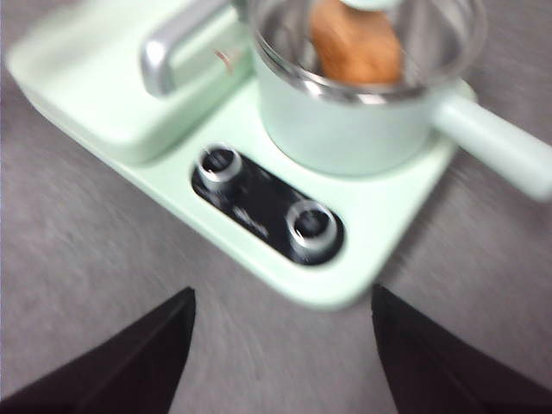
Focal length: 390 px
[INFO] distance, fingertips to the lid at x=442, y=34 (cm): 25
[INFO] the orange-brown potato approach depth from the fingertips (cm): 19
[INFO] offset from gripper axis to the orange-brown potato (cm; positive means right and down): +5, -8
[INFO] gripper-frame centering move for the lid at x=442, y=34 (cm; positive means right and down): +12, -9
